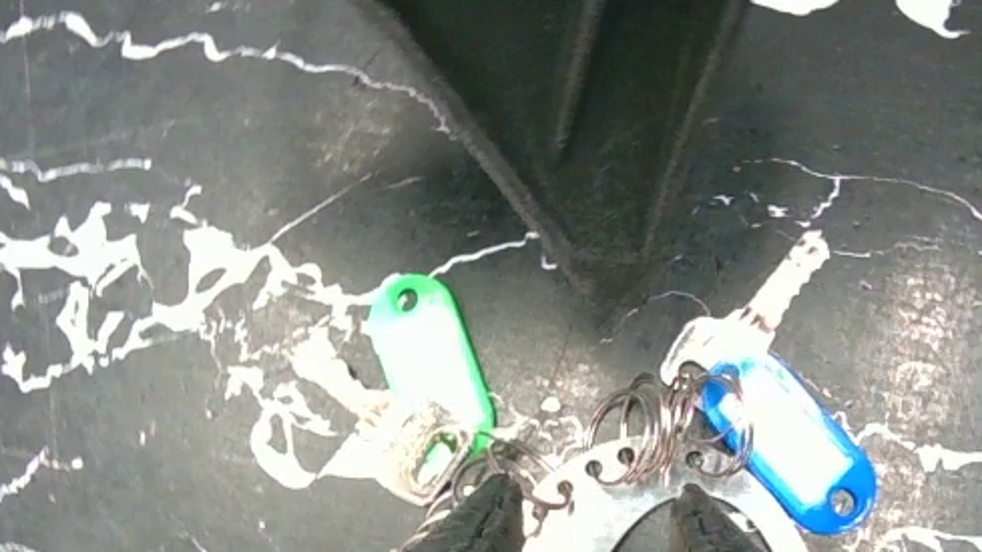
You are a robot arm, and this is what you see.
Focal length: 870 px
1. If this picture were rotated 180 degrees, would the green-tagged key near [412, 326] end up to the left or right of the blue tag near [808, 462]?
right
2. If this image were spun half a turn, would the gripper appear left of the blue tag near [808, 462]?
no
3. In pixel coordinates with the origin at the top-left and y increasing downward, which has the smaller y value: the blue tag near [808, 462] or the green-tagged key near [412, 326]?
the green-tagged key
4. To close the sideways distance to the green-tagged key near [412, 326], should the arm shift left or right as seen by the wrist camera?
left
5. A caption banner slides in from one edge of the photo. From which edge, top or bottom, must it come to cover the blue tag near [808, 462] before the green-tagged key near [412, 326]?
bottom
